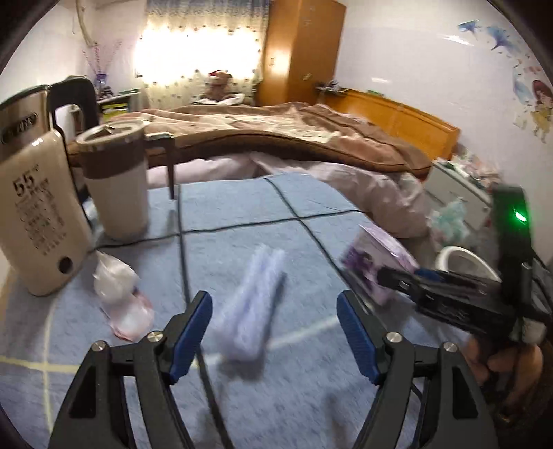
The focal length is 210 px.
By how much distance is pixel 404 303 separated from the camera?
0.662ft

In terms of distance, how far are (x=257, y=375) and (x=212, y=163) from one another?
0.47 metres

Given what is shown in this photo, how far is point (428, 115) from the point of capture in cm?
97.4

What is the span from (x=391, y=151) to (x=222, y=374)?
1152mm

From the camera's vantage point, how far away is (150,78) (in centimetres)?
156.3

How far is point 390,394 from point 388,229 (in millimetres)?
937

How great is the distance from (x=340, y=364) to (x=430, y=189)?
1052 millimetres

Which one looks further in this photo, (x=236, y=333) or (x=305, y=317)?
(x=305, y=317)

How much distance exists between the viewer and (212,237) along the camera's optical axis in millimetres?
245

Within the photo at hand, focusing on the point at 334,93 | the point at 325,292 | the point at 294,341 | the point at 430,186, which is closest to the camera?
the point at 294,341

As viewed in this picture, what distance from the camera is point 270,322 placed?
174 millimetres

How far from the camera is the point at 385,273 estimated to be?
17.6 cm

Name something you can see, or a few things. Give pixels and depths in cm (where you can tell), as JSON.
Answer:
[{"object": "beige kettle", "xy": [38, 214]}, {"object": "pale blue foam wrap", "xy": [252, 304], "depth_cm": 16.5}, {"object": "crumpled white plastic wrapper", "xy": [118, 290], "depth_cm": 14.6}]

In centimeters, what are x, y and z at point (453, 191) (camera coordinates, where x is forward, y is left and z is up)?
(71.0, -84.2, 21.7)

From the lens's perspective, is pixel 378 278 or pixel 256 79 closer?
pixel 378 278

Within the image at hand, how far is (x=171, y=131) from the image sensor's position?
0.62 metres

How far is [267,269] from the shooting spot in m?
0.20

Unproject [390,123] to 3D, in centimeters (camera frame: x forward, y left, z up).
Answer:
(125.7, -88.1, 86.4)
